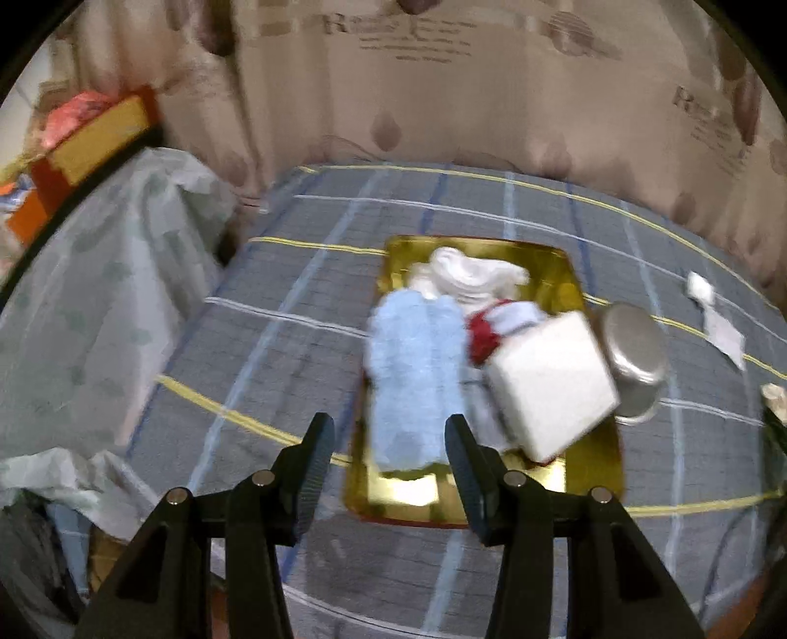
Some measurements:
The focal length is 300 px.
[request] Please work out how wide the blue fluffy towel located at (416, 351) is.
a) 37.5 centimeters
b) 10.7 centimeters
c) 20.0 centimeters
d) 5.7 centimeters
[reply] d) 5.7 centimeters
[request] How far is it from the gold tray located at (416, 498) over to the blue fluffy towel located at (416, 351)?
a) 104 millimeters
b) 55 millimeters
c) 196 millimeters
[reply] a) 104 millimeters
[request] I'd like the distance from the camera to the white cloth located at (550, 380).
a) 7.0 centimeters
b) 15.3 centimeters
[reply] b) 15.3 centimeters
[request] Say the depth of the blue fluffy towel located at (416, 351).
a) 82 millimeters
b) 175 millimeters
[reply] b) 175 millimeters
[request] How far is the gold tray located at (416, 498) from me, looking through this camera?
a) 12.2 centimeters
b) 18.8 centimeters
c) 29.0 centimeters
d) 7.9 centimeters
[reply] b) 18.8 centimeters
